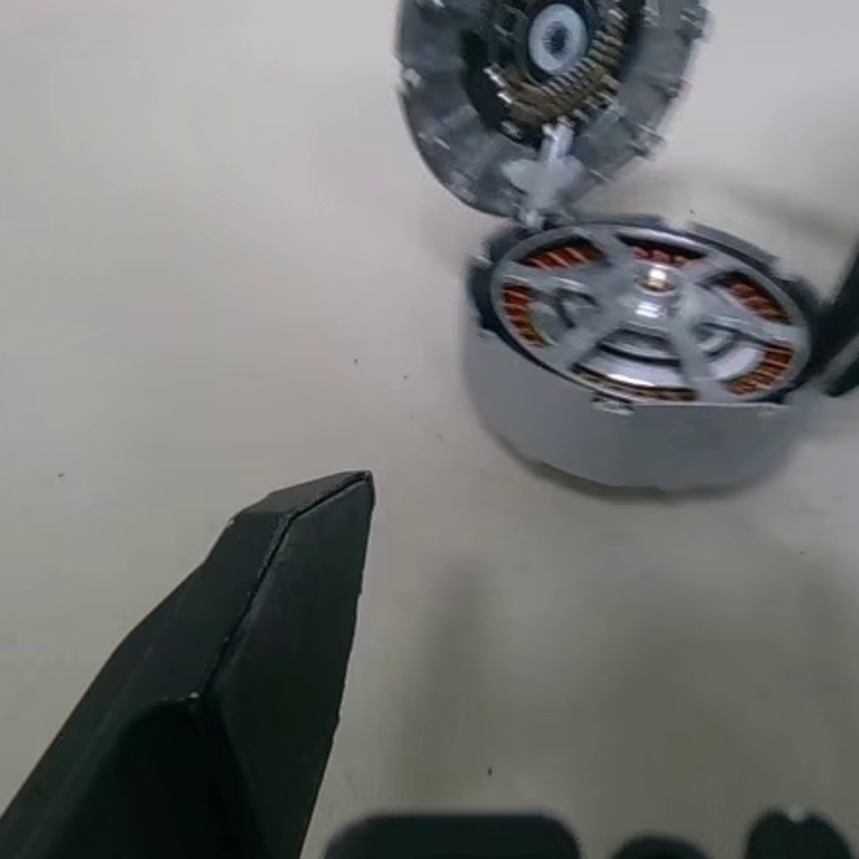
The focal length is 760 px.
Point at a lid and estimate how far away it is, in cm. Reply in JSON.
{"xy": [544, 47], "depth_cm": 17.9}
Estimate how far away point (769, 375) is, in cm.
16.1
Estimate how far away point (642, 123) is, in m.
0.187
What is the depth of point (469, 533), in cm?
16.0
